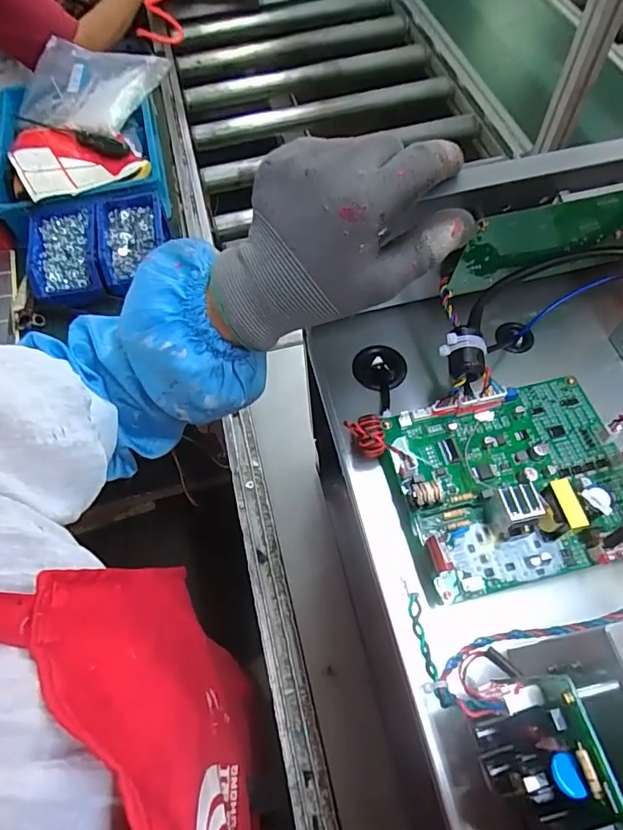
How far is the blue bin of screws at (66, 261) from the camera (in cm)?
80.4
